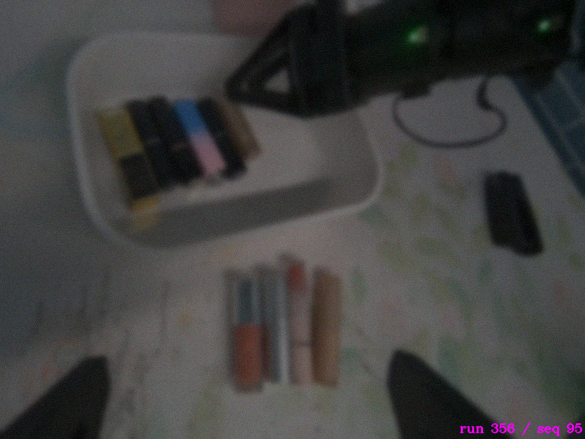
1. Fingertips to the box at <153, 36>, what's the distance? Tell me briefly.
23.0 cm in a straight line.
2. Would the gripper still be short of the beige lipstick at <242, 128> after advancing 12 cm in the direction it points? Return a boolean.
true
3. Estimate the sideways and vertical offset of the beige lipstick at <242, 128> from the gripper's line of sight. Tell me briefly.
You'd go 0.5 cm left and 0.5 cm up.
